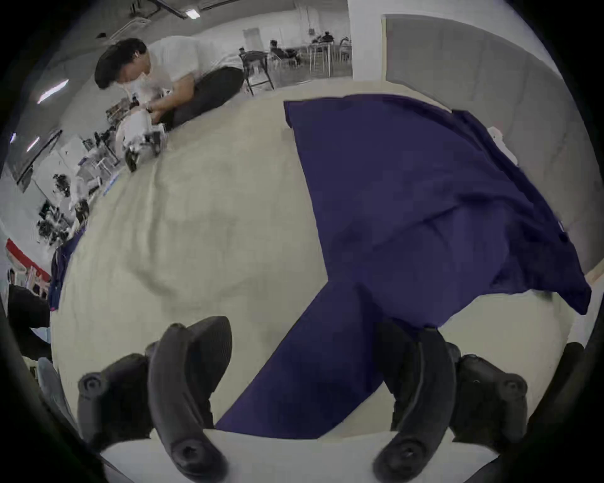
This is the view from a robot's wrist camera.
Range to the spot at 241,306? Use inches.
about 6.0 inches
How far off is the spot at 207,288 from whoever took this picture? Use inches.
about 6.5 inches
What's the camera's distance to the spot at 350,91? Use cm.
about 43.0 centimetres
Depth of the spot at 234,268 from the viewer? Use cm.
about 17.3 centimetres
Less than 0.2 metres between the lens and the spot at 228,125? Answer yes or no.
no
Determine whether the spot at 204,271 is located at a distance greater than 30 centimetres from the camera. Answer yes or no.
no
